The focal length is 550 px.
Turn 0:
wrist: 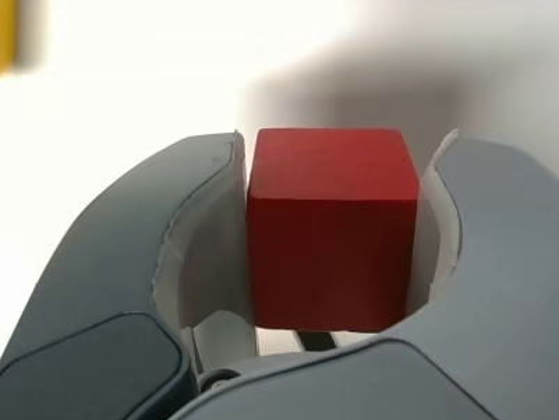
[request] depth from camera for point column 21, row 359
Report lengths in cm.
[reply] 7.0 cm
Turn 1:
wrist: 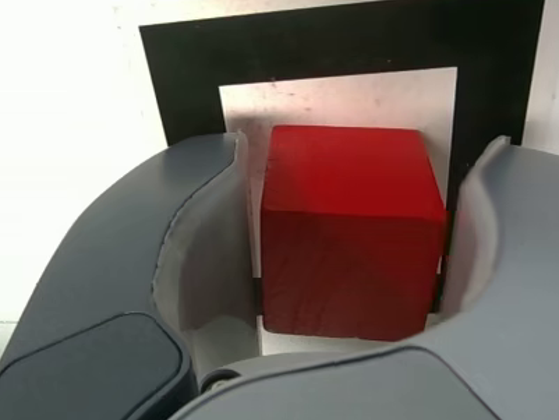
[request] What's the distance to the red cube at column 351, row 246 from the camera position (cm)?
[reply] 12.2 cm
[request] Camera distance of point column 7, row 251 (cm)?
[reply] 18.6 cm
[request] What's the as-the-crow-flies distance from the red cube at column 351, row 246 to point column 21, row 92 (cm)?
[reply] 10.2 cm
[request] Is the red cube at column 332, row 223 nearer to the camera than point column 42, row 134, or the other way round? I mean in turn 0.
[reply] the red cube at column 332, row 223
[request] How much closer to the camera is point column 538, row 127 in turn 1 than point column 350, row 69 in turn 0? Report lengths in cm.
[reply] 5.4 cm
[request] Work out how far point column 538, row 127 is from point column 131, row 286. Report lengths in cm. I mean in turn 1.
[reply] 11.7 cm
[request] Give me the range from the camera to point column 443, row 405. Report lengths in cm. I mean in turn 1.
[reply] 5.8 cm
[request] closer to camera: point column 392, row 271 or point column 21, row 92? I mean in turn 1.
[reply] point column 392, row 271
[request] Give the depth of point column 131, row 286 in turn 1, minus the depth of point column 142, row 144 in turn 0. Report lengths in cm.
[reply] -14.4 cm
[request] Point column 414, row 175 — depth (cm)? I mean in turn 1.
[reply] 12.9 cm
